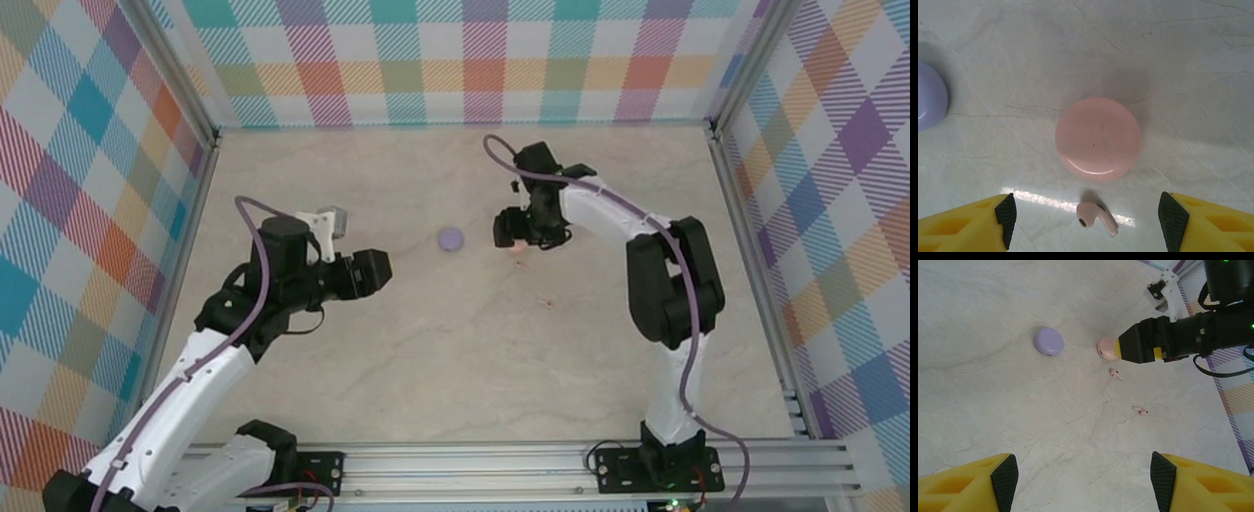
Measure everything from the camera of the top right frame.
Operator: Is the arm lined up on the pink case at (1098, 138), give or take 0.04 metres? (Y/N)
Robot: Y.
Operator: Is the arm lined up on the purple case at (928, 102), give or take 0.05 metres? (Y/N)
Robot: N.
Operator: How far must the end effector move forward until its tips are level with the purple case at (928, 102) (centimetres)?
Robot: 5.8 centimetres.
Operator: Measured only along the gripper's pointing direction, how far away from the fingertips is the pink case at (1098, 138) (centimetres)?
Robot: 3.0 centimetres.
